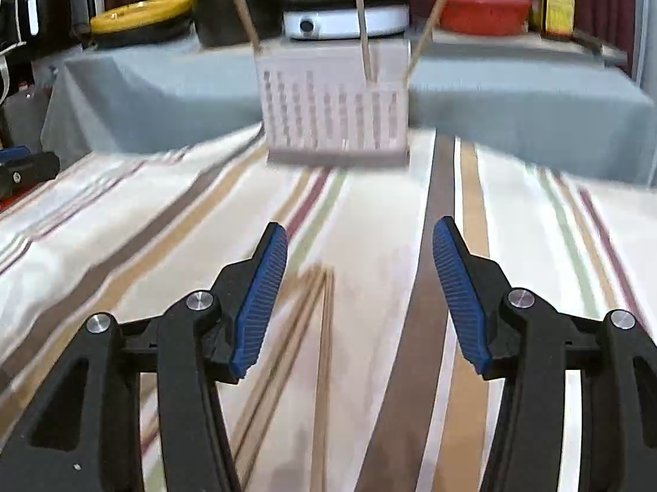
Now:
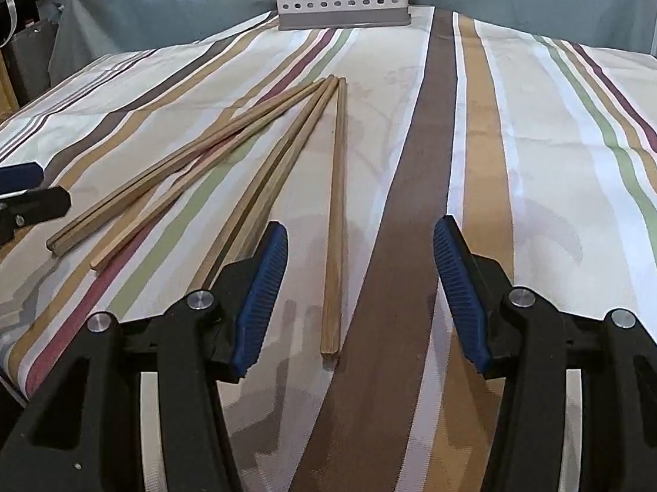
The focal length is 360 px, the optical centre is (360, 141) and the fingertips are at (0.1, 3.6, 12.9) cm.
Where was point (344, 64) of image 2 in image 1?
[335, 235]
